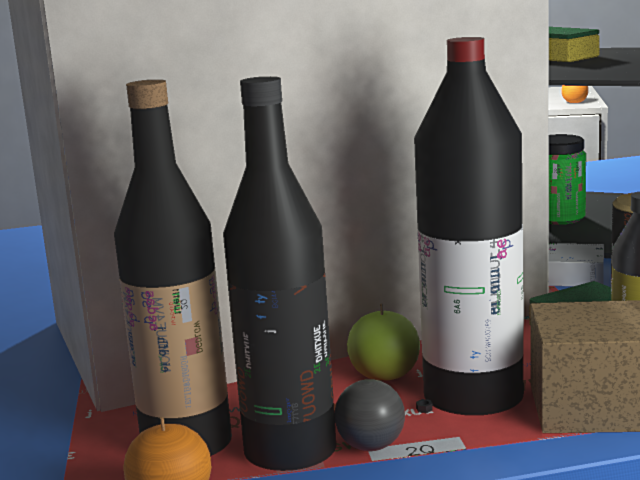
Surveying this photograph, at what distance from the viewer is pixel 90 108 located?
0.86 metres

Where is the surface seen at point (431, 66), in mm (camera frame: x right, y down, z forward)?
(104, -162, 973)

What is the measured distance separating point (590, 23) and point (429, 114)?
2959mm

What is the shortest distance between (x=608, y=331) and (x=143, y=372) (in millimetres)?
373

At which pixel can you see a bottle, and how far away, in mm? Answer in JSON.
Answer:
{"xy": [169, 283], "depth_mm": 794}

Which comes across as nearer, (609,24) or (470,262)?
(470,262)

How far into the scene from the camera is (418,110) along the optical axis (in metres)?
0.98

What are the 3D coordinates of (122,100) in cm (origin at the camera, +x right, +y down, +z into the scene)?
(-16.6, -11.7, 87.3)

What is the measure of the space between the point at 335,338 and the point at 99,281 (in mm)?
239

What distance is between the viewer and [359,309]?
3.315ft

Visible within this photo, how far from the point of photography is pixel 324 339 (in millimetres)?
806

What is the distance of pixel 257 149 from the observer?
76.3 cm

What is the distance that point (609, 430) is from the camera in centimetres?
83.9

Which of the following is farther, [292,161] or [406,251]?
[406,251]

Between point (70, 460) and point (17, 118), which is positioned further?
point (17, 118)

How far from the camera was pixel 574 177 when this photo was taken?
134.5cm

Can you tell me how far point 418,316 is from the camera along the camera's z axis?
103.8 cm

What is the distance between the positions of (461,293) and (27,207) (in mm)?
3466
